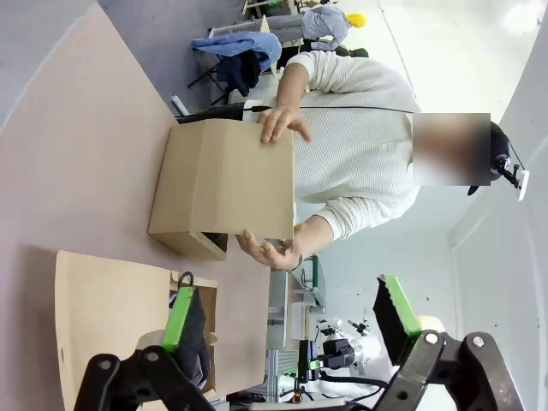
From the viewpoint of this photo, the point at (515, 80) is 2.23 m away.
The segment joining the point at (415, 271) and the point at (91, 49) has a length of 3.90 m.
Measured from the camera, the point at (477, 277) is 2.83 m away.
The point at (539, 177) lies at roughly 1.85 m from the camera.
